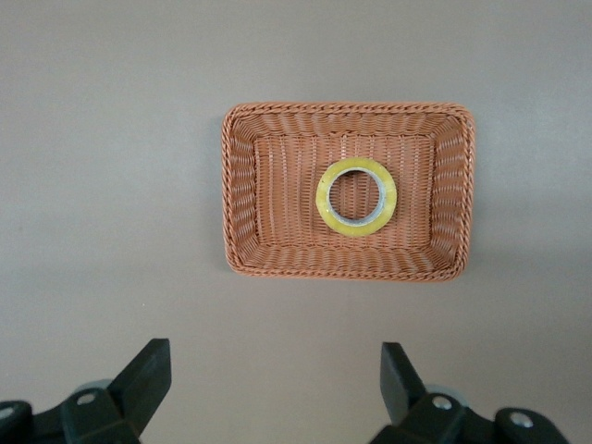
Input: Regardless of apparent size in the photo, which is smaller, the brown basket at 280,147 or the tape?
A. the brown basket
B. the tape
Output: B. the tape
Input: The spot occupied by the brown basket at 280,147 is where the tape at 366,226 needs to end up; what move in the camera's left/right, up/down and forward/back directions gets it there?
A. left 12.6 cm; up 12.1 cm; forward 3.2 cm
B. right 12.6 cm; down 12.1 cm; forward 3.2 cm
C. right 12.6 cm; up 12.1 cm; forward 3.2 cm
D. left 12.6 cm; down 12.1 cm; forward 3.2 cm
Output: A. left 12.6 cm; up 12.1 cm; forward 3.2 cm
